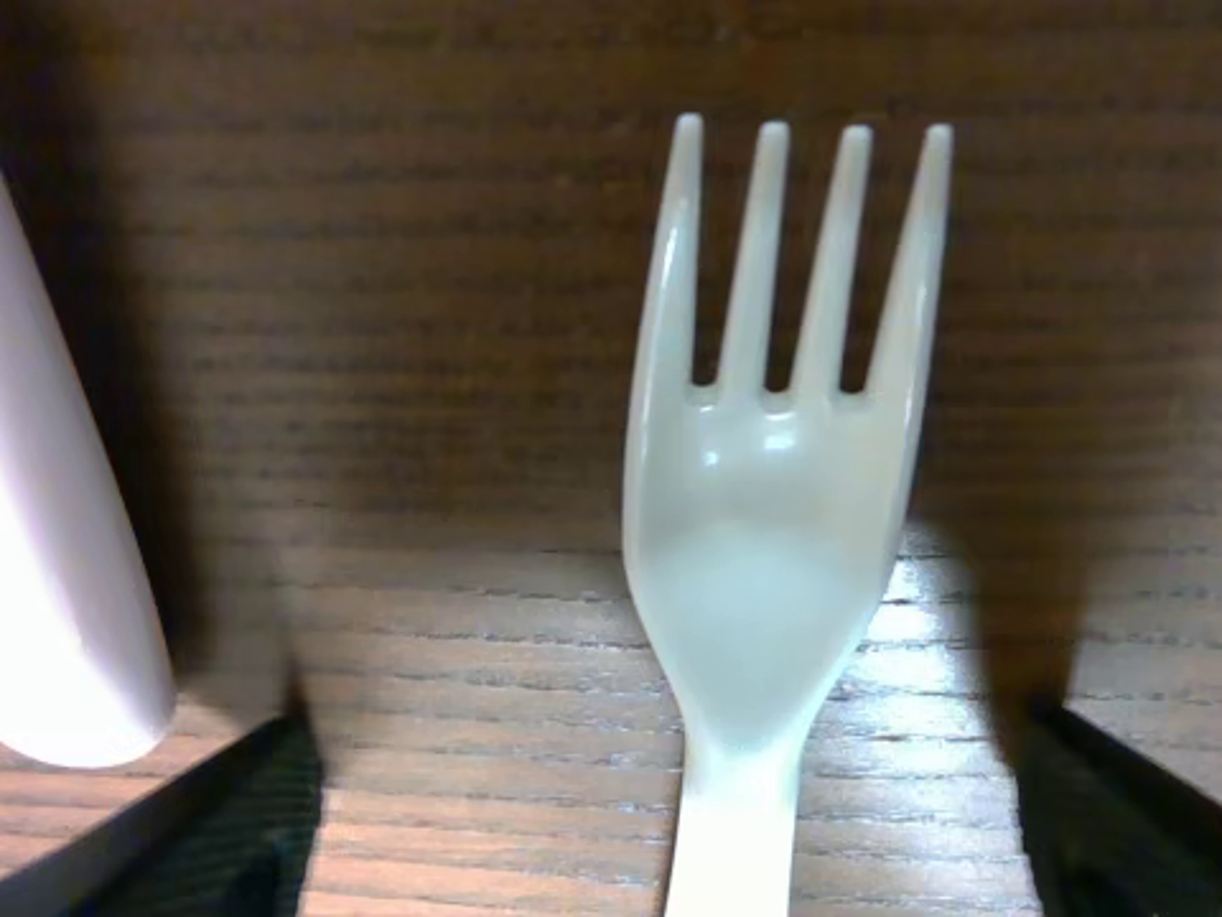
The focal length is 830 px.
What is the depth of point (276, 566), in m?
0.087
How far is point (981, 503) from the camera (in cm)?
8.1
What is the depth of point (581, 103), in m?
0.065
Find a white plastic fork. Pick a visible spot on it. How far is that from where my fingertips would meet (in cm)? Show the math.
Where the fingertips would meet: pixel (676, 752), depth: about 9.5 cm
White plastic fork: pixel (767, 472), depth: about 7.7 cm
Forward = object depth - fingertip depth = 7.7 - 9.5 = -1.8 cm
Right of the fingertips: about 0.9 cm
Down from the fingertips: about -3.3 cm
Distance = sqrt(forward^2 + right^2 + down^2) = sqrt((-1.8)^2 + 0.9^2 + (-3.3)^2) = 3.9 cm
